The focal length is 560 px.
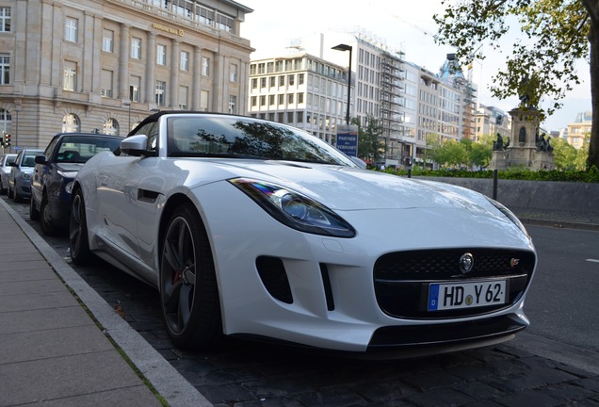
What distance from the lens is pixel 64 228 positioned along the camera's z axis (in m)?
7.62

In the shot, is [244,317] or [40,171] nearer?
[244,317]

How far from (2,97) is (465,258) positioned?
60.0 meters

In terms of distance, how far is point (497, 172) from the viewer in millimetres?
16344

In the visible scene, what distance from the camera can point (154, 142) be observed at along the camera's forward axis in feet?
13.4

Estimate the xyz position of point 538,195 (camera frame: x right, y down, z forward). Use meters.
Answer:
(6.51, -0.22, 15.27)

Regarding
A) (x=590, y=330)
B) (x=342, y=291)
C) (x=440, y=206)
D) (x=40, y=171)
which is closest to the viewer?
(x=342, y=291)

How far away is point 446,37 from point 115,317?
18.2 metres

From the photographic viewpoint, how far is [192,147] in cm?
382

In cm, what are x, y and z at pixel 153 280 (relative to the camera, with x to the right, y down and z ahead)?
(-94, 49, 361)

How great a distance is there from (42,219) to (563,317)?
6.79 meters

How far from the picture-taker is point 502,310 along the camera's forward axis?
111 inches

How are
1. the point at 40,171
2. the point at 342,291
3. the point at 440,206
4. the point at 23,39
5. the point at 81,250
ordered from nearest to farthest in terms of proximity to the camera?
the point at 342,291 → the point at 440,206 → the point at 81,250 → the point at 40,171 → the point at 23,39

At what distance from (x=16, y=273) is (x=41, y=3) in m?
57.2

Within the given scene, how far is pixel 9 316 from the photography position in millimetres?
3637

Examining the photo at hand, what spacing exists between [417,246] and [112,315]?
213 centimetres

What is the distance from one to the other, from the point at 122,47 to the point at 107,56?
84.2 inches

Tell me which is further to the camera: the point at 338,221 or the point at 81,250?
the point at 81,250

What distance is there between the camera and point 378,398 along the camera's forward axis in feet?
8.23

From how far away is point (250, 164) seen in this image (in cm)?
335

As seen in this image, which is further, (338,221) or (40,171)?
(40,171)

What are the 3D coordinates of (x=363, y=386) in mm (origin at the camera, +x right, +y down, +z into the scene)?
(300, 863, 2639)

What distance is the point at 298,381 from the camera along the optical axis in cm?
268
